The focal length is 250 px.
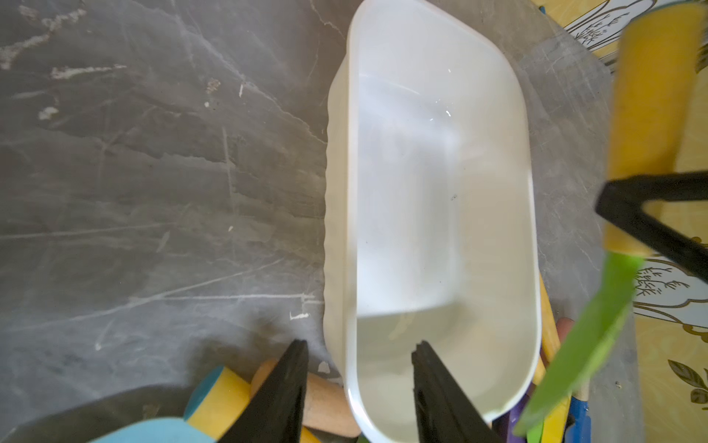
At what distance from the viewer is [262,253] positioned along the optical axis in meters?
0.159

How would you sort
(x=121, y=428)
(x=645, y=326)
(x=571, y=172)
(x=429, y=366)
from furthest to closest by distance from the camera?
(x=645, y=326), (x=571, y=172), (x=121, y=428), (x=429, y=366)

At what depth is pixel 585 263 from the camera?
0.370 metres

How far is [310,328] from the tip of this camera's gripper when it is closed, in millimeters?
83

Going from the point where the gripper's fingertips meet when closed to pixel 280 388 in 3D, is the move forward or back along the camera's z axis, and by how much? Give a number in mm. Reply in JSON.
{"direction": "back", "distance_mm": 27}

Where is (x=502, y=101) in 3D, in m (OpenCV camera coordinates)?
(0.125, -0.090, 0.208)

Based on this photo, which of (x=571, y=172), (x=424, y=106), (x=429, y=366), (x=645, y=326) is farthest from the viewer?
(x=645, y=326)

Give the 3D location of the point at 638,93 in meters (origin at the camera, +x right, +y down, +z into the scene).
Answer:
(0.124, -0.050, 0.107)

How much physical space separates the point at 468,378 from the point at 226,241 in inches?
7.45

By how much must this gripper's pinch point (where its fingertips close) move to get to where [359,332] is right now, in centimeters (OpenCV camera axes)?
(0.4, 3.1, 8.8)

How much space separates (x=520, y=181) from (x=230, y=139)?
0.220m

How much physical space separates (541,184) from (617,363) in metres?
0.316

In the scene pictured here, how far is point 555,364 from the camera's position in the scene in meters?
0.115

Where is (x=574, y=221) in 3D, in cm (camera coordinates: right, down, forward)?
(32.7, 0.9, 36.7)

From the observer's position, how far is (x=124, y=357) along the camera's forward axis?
0.408 feet

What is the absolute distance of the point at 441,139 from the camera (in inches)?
9.35

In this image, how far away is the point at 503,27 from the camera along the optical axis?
325 mm

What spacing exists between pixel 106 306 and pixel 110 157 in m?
0.071

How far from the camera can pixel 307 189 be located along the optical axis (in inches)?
6.98

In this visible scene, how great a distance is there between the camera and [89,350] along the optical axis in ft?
0.390

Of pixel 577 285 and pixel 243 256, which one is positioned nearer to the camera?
pixel 243 256

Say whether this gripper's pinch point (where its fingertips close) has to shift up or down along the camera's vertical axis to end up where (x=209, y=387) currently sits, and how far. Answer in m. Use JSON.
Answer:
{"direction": "down", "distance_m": 0.030}

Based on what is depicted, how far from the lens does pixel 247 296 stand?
0.504 ft

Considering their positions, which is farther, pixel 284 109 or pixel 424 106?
pixel 424 106

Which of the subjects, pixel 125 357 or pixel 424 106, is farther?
pixel 424 106

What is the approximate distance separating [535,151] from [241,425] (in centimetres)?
40.6

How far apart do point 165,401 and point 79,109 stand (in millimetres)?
148
